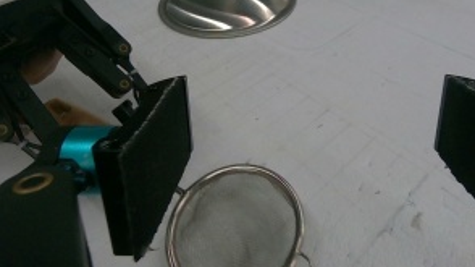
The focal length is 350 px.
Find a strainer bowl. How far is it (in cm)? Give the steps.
Location: (233, 225)
Edge pixels: (170, 220), (302, 220)
Apparent size = 302 - 170 = 132 px
Physical size ≈ 7.1 cm
Depth = focal length * physical size / apparent size = 350 * 7.1 / 132 = 18.8 cm
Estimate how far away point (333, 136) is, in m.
0.235
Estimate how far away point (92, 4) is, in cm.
38.6
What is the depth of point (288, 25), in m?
0.343
